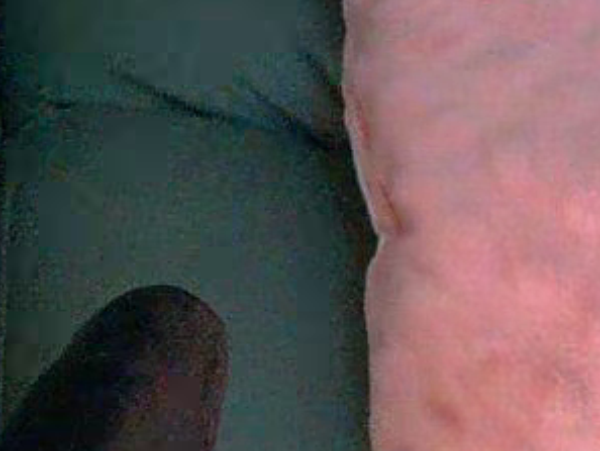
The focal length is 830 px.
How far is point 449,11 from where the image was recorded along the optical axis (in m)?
0.205

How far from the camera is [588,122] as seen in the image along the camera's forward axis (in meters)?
0.177

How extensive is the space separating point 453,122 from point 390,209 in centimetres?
2.6

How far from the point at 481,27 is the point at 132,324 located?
0.451 ft

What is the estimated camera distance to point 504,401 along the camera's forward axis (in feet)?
0.590

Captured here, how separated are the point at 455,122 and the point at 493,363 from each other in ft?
0.188

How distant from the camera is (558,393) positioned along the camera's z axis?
174 millimetres

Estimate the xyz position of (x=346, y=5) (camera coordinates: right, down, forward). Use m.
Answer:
(0.014, -0.062, 0.237)

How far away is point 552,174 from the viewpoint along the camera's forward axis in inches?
6.95

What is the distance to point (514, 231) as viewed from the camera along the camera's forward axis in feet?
0.586

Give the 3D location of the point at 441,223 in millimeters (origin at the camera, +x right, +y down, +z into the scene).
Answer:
(33, 0, 188)

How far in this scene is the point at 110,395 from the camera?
78mm

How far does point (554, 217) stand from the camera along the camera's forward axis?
0.175 m

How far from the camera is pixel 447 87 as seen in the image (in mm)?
198

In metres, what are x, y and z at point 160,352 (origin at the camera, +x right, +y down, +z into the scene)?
(-0.014, 0.013, 0.088)
